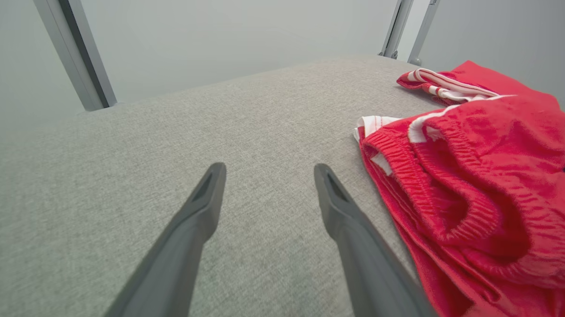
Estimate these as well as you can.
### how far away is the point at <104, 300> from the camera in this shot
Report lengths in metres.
0.103 m.

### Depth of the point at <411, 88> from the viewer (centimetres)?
29.8 cm.

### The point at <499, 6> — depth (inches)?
25.0 in.

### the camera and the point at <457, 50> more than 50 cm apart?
Yes.

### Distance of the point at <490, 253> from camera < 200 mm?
Yes.

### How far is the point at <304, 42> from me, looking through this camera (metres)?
0.694 m.

